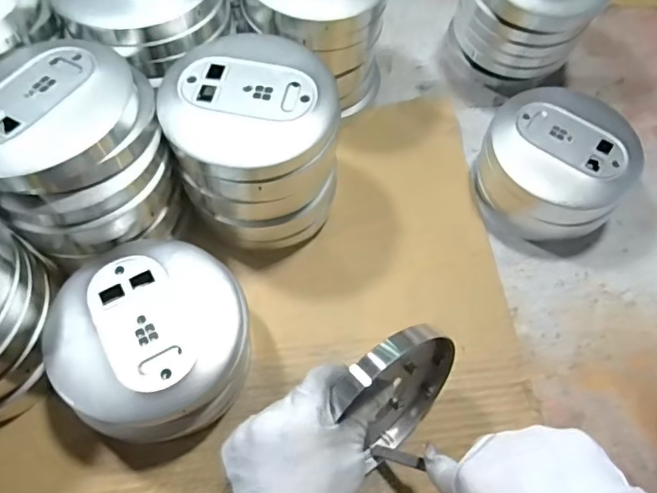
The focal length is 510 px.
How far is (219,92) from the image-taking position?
0.384 metres

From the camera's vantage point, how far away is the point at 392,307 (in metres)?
0.460

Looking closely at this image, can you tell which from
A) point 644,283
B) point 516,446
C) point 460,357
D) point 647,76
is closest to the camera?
point 516,446

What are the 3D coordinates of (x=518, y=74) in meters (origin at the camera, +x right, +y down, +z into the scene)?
(0.211, -0.191, 0.569)

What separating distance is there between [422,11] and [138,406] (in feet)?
1.862

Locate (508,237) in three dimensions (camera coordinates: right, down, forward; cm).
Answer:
(17.6, -0.9, 50.2)

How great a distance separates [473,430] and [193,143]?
31.5 centimetres

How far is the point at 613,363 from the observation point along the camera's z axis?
0.450 metres

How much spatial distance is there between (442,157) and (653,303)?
242 millimetres

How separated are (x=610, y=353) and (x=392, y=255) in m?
0.210

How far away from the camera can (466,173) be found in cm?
53.0

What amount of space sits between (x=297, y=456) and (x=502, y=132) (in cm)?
33.9

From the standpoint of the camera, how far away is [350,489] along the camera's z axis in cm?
29.7

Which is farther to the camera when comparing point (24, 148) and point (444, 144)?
point (444, 144)

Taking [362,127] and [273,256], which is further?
[362,127]

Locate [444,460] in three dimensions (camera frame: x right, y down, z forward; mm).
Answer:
(75, 138, 330)

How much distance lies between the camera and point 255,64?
1.303ft

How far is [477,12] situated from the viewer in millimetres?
533

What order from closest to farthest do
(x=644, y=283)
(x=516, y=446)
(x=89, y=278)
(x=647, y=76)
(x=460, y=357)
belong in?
(x=516, y=446)
(x=89, y=278)
(x=460, y=357)
(x=644, y=283)
(x=647, y=76)

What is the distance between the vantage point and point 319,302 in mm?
462

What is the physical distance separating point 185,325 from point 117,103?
0.530 ft

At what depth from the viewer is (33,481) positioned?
0.383 meters

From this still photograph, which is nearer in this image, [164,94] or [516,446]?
[516,446]
